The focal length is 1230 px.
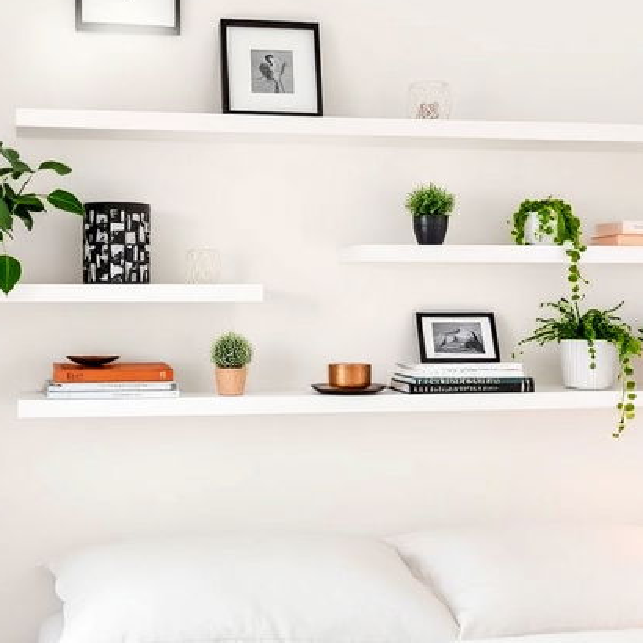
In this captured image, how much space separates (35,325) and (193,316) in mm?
391

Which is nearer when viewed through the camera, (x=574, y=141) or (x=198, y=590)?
(x=198, y=590)

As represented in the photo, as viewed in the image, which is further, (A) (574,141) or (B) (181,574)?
(A) (574,141)

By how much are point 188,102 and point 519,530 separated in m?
1.33

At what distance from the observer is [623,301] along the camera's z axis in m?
3.30

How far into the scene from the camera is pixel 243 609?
8.21ft

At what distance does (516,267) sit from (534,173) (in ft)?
0.84

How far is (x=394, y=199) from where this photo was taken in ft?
10.4

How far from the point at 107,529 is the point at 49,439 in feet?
0.88

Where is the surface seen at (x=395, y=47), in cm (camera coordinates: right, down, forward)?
(19, -71, 318)

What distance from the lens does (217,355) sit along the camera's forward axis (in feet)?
9.62

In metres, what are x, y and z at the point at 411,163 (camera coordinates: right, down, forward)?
(0.23, -0.41, 3.19)

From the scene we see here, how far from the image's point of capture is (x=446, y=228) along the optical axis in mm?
3047

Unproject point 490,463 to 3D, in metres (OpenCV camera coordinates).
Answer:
(0.44, 0.37, 3.25)

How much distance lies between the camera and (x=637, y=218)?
3.32 m

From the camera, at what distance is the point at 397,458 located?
320cm

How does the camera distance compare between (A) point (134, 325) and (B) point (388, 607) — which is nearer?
(B) point (388, 607)

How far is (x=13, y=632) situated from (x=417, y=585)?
105 cm

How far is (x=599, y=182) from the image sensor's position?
3301 millimetres

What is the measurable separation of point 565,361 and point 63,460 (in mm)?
1288

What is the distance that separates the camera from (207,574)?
2.57 meters
